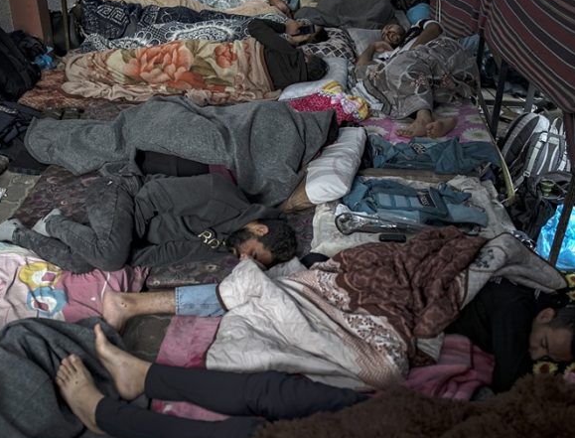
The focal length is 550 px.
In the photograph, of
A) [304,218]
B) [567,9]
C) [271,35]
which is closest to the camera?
[567,9]

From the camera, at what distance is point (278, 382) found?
161cm

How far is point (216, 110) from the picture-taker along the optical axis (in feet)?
10.0

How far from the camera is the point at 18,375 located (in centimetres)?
162

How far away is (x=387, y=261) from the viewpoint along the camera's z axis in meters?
2.07

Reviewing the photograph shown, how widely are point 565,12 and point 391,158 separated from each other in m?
1.15

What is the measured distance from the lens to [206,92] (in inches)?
153

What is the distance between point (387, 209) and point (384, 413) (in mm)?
1414

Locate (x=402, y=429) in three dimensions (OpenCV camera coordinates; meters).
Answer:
(0.27, 0.50, 1.32)

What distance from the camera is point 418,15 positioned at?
5.87 meters

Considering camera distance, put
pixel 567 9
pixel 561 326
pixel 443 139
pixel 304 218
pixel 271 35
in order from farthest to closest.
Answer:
1. pixel 271 35
2. pixel 443 139
3. pixel 304 218
4. pixel 567 9
5. pixel 561 326

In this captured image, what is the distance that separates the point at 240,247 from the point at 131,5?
3734 millimetres

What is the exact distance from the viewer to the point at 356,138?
3176 mm

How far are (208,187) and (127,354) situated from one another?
35.9 inches

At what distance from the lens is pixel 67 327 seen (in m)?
1.91

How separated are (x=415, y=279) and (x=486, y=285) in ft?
0.85

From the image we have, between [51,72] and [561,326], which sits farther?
[51,72]

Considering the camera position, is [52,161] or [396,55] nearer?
[52,161]

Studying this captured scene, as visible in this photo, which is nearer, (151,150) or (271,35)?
(151,150)

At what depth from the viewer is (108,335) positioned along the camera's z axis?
6.32 feet

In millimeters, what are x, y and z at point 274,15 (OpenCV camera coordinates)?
(-132, -1988, 5442)

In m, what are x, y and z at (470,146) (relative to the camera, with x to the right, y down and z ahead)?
(1.07, -0.42, 3.31)

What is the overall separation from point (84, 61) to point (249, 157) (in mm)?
2130
